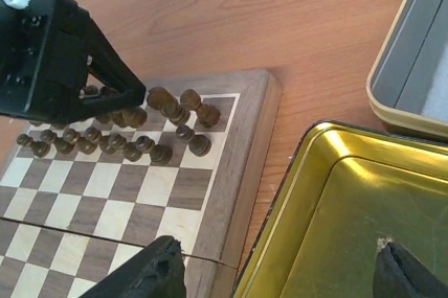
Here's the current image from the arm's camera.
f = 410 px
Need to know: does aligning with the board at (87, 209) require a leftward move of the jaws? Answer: yes
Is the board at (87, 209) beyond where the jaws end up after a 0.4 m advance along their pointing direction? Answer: no
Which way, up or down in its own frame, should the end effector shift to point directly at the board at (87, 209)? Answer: down
